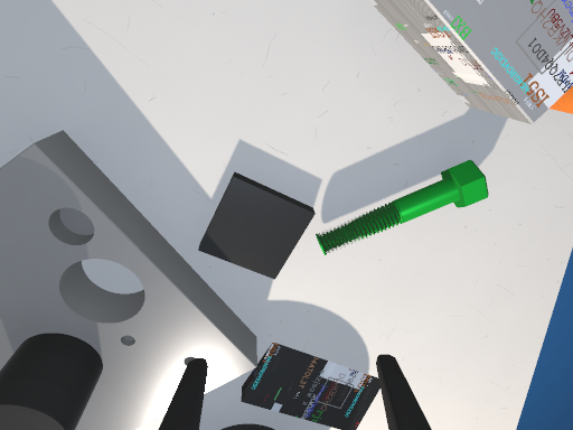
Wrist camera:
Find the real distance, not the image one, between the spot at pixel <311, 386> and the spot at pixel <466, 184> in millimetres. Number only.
206
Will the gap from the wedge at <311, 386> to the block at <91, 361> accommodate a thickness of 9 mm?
Yes
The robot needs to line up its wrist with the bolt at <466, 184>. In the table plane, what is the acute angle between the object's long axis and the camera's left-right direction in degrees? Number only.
24
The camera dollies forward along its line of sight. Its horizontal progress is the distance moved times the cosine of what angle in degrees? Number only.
63
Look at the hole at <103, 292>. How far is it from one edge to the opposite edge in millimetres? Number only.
49
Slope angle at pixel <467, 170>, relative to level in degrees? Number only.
60
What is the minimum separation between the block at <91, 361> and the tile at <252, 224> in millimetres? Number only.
17
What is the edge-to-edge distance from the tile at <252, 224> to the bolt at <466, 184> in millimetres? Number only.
7
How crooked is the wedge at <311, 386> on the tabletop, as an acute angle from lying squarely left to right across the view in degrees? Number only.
29
